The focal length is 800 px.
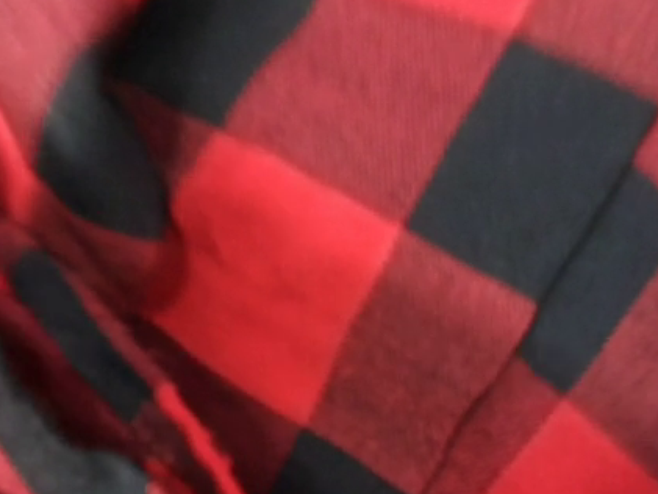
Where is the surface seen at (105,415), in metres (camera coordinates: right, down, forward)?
(-0.039, 0.029, 0.135)

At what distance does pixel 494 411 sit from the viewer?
0.136 m

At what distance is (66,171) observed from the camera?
14.1cm

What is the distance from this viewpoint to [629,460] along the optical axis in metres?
0.129

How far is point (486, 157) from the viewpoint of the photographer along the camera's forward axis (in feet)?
0.458

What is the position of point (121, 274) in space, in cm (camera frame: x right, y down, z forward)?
(-3.9, 0.5, 14.8)

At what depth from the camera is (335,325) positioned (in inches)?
5.61

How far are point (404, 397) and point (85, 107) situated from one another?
0.251ft

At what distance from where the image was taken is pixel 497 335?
13.6 centimetres

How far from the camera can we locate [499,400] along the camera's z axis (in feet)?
0.446

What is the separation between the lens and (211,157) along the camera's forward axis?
15.1 centimetres

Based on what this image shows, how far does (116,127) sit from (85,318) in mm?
35

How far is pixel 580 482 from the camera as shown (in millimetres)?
130

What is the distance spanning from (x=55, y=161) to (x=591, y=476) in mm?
110

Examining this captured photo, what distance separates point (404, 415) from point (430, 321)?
17 millimetres

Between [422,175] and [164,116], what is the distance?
0.176 feet

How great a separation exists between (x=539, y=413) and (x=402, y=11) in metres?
0.079

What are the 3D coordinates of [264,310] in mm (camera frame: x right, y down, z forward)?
(-12, 12, 146)
